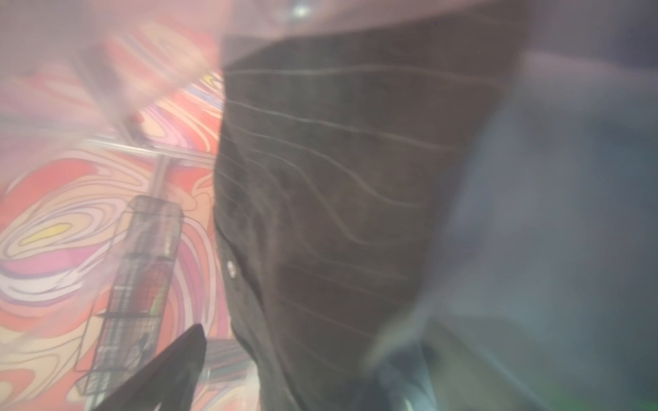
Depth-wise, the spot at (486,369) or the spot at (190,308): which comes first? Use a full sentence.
Measured from the camera, the closer of the spot at (486,369) and the spot at (190,308) is the spot at (486,369).
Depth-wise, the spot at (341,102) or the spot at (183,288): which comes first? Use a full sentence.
Measured from the camera, the closer of the spot at (341,102) and the spot at (183,288) is the spot at (341,102).
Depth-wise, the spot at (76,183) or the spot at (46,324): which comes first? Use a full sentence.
Measured from the camera, the closer of the spot at (76,183) and the spot at (46,324) is the spot at (46,324).
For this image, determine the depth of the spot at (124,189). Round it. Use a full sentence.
In camera coordinates, the spot at (124,189) has a depth of 0.67 m.
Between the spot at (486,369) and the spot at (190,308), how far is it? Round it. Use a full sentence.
The Euclidean distance from the spot at (190,308) to the spot at (486,369) measures 0.74 m.
